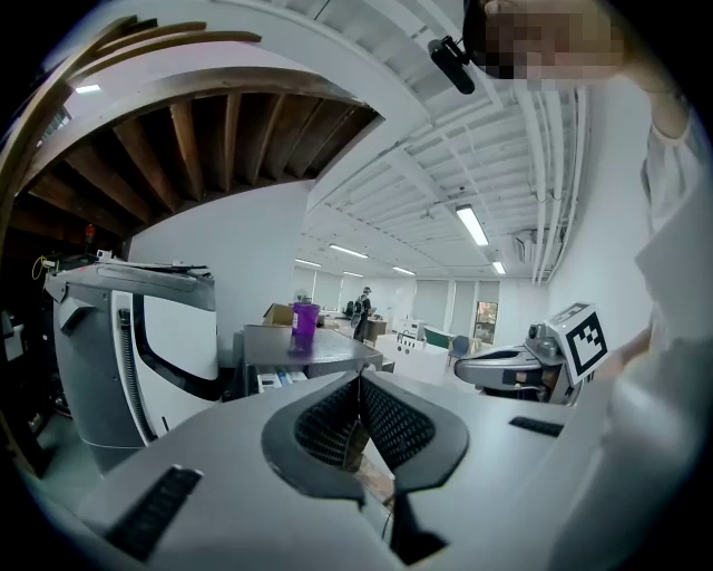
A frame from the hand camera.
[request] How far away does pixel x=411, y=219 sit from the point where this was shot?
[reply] Roughly 2.77 meters.
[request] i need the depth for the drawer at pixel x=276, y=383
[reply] Roughly 0.47 meters.
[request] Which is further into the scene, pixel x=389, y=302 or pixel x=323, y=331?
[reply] Pixel x=389, y=302.
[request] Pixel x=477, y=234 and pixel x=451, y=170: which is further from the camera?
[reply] Pixel x=477, y=234.
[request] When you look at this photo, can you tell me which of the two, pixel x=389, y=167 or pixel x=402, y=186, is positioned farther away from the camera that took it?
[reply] Pixel x=402, y=186.
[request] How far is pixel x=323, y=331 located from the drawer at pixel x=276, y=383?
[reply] Roughly 0.62 meters.
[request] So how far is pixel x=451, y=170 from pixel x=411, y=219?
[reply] Roughly 1.25 meters.
